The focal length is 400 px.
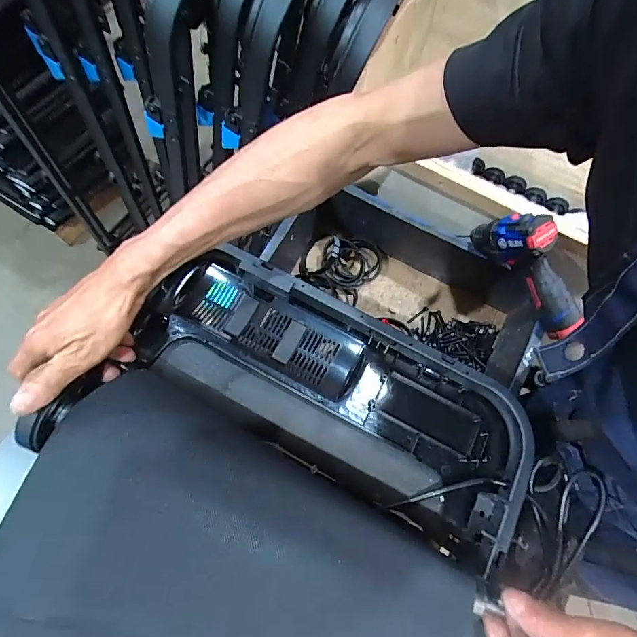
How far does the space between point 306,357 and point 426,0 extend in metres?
0.931

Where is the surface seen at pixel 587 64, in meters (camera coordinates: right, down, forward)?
(0.151, -0.142, 0.221)

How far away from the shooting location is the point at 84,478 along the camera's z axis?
40.4 cm

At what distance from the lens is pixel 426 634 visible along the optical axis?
351 millimetres

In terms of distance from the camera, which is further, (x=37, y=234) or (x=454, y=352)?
(x=37, y=234)

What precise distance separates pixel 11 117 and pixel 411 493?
99.4 centimetres

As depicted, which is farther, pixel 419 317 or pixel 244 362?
pixel 419 317

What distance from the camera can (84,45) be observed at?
0.639 m

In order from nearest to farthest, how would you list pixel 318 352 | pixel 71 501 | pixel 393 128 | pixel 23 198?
pixel 393 128 < pixel 71 501 < pixel 318 352 < pixel 23 198

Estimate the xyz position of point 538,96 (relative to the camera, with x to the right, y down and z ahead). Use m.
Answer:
(0.140, -0.142, 0.252)

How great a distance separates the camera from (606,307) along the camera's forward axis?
0.269m

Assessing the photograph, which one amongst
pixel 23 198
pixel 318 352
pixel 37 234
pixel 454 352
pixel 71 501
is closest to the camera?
pixel 71 501

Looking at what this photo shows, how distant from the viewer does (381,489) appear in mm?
451

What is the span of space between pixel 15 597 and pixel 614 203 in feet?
1.844

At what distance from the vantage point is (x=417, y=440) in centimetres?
46.2

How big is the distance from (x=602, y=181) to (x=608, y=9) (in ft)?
0.314

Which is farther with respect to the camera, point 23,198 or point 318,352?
point 23,198

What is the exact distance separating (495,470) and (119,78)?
0.854 metres

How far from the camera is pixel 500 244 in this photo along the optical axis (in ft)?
2.035

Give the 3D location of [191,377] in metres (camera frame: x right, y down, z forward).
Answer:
(-0.153, 0.072, 0.484)

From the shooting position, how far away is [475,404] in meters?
0.474

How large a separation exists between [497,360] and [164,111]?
2.366 ft

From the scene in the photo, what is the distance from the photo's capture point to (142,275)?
331 mm
